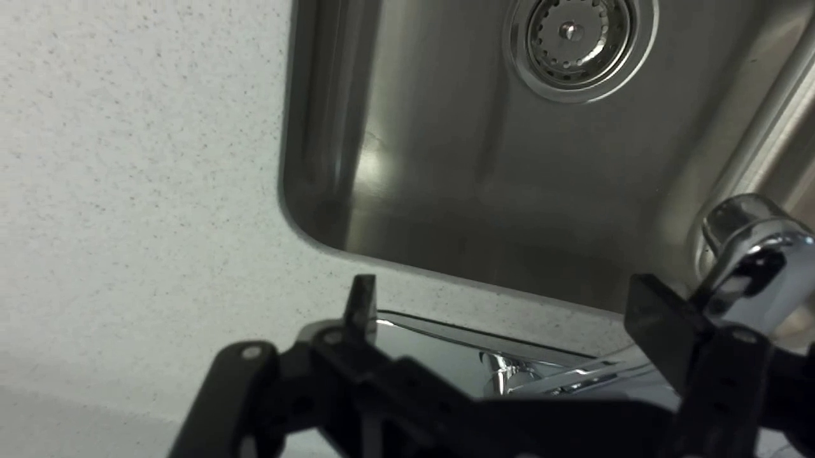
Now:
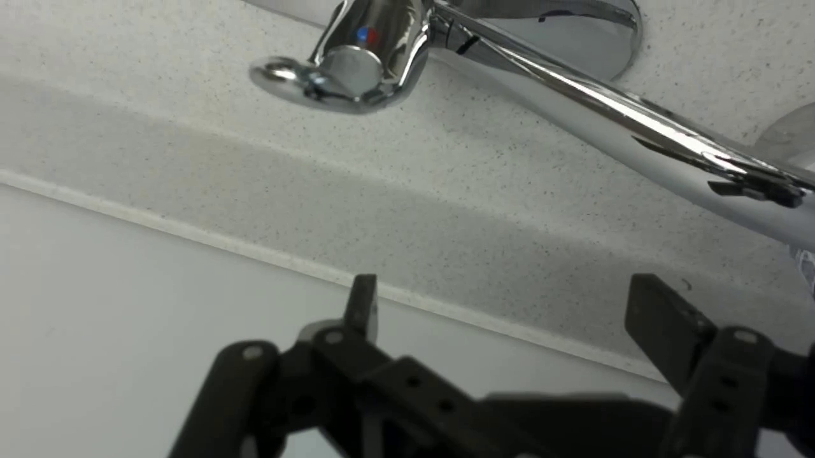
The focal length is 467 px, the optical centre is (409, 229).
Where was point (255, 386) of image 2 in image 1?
on the gripper
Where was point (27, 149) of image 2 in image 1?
out of view
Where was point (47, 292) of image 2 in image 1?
out of view
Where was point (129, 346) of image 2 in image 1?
out of view
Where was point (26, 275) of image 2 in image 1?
out of view
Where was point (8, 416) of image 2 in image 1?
out of view
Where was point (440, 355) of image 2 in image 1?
out of view
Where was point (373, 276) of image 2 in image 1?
on the gripper
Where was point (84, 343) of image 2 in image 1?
out of view
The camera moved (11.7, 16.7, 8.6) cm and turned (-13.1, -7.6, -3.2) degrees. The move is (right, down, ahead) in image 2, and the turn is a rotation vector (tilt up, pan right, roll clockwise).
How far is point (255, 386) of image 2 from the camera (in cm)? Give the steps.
In image 1: it moves with the camera, so can't triangulate
Depth by eye ≈ 9.7 cm
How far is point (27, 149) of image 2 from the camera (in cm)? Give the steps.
In image 1: out of view, so can't triangulate
Depth by eye ≈ 31.9 cm
